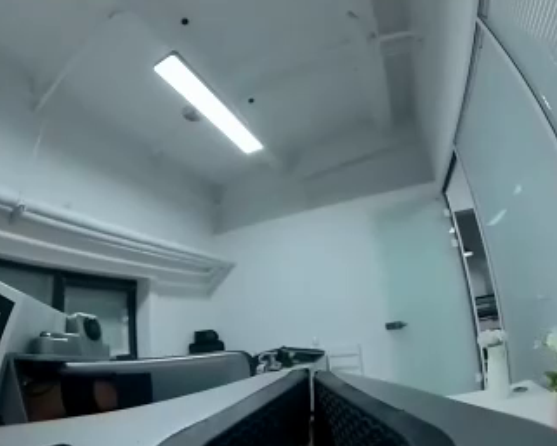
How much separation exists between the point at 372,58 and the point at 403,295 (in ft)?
7.540

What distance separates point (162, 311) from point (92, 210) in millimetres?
1303

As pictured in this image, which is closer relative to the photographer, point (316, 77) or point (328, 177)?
point (316, 77)

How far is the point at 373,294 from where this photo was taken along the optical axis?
252.4cm

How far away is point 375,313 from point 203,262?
2.093 metres

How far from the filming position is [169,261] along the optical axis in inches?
117.21

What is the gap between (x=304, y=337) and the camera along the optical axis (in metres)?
2.737

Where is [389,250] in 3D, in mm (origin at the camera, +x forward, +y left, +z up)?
(2573, -1162, -286)

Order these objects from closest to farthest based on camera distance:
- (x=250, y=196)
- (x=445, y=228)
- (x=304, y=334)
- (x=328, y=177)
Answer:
(x=445, y=228) < (x=304, y=334) < (x=328, y=177) < (x=250, y=196)

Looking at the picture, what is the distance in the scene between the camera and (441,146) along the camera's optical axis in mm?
2034

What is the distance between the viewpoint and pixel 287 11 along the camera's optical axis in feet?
5.986

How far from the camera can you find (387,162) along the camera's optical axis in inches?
113.57

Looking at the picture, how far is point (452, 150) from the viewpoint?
179.7 cm

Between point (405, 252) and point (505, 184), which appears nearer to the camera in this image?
point (505, 184)

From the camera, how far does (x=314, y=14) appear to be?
1854 millimetres

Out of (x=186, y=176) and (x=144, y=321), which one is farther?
(x=186, y=176)

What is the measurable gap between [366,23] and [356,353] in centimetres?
308.1

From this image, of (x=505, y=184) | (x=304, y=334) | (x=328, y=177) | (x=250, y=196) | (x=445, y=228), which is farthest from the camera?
(x=250, y=196)

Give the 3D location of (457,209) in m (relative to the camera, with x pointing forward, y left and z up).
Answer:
(2.474, -1.944, 0.179)

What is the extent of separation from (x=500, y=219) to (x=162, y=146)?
3.242 metres

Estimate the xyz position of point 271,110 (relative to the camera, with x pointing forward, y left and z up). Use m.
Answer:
(2.788, 0.092, 1.240)

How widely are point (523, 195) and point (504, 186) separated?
209mm

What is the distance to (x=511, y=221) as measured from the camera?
3.432 ft
